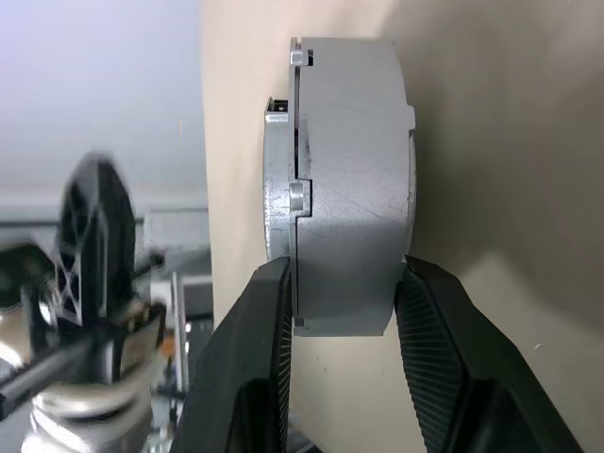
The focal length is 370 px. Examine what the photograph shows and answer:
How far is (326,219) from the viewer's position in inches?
3.28

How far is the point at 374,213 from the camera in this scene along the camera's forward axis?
0.082 metres

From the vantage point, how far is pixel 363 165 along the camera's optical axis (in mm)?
83

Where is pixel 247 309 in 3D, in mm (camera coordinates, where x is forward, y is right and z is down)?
(70, -9, 16)

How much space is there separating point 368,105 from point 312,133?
0.015 metres

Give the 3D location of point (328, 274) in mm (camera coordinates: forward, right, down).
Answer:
(88, 7, 11)

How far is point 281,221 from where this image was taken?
0.296ft

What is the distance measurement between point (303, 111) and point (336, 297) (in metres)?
0.045

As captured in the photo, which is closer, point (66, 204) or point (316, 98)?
point (316, 98)

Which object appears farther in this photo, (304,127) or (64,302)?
(64,302)

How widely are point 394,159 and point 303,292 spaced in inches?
1.49

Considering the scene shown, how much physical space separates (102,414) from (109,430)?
12 millimetres

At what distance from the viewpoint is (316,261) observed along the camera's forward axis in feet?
0.285

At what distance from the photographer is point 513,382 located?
0.058m

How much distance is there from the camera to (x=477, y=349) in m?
0.062

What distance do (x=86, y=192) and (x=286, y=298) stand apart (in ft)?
0.353

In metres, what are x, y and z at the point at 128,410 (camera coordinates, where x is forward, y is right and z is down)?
(0.204, -0.093, 0.102)

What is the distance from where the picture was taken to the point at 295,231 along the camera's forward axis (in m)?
0.085

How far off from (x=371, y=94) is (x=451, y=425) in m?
0.070

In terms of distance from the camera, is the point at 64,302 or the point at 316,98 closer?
the point at 316,98

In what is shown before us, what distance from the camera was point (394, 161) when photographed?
0.082 metres
